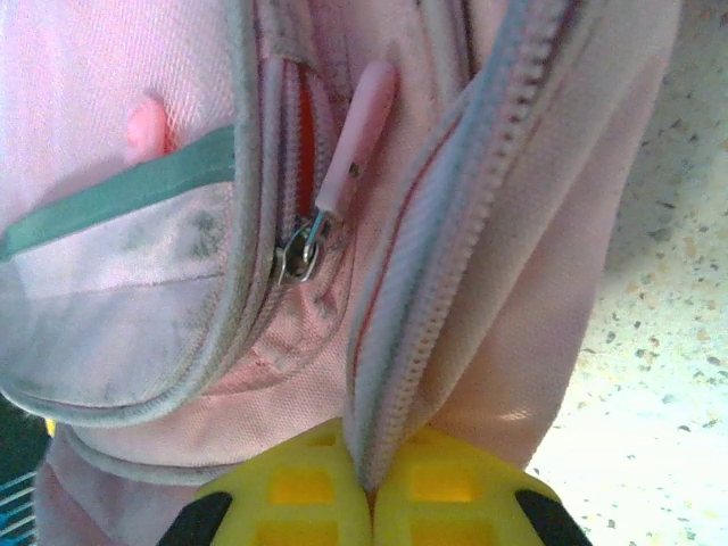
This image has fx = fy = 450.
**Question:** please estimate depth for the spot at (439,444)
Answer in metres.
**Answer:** 0.077 metres.

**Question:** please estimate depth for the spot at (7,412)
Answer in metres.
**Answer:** 0.578 metres.

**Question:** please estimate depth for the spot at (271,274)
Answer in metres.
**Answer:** 0.098 metres.

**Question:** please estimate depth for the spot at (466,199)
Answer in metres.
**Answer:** 0.063 metres.

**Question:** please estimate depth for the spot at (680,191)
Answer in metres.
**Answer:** 0.103 metres.

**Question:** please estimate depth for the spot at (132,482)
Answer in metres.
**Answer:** 0.143 metres.

